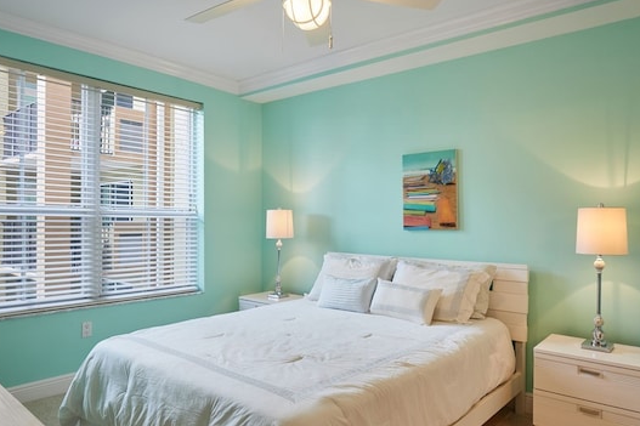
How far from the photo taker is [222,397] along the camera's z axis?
68.2 inches

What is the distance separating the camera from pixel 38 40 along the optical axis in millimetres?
3236

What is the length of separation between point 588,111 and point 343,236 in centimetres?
212

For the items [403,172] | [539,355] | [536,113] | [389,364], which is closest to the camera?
[389,364]

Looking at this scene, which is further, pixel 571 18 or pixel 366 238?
pixel 366 238

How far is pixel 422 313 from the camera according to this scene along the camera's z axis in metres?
2.88

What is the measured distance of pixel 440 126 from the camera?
3.59 metres

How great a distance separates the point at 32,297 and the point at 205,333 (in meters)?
1.63

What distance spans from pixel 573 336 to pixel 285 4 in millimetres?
2642

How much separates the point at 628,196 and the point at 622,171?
152 millimetres

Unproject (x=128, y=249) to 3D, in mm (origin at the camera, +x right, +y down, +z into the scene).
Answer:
(-1637, 311, 3849)

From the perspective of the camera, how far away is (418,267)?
3309 millimetres

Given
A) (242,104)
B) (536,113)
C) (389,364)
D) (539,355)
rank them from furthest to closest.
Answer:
(242,104), (536,113), (539,355), (389,364)

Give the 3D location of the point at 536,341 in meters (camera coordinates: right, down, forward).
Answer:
(1.47, 0.87, 3.11)

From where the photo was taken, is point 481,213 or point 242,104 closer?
point 481,213

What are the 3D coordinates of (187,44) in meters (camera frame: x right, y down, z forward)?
(-1.04, -1.32, 3.56)

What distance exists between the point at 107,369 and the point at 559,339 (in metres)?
2.59

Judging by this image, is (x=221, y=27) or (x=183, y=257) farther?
(x=183, y=257)

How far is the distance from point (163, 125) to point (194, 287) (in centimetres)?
153

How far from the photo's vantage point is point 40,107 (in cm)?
332

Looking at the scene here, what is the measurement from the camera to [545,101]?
122 inches

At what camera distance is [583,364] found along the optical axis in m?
2.48

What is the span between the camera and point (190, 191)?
14.2 ft
